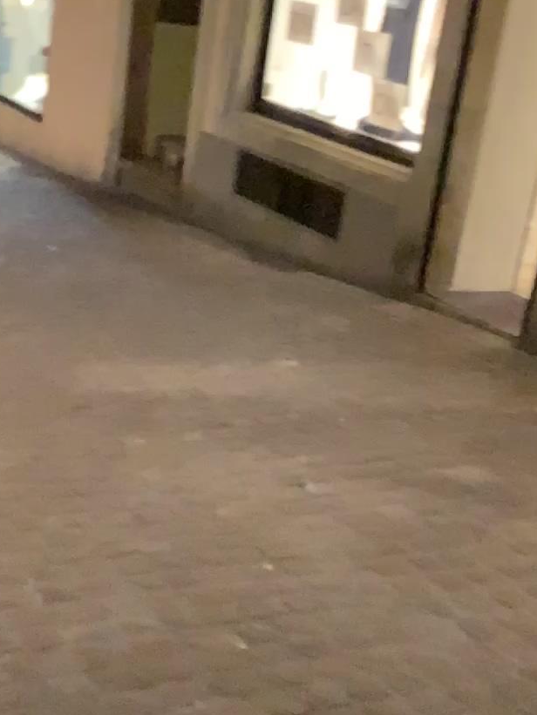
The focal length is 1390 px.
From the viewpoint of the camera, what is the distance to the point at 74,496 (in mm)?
3521

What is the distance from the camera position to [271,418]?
14.5 ft

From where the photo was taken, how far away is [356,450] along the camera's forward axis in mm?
4199

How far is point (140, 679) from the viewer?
2.62 m

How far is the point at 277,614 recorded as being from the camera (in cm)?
300
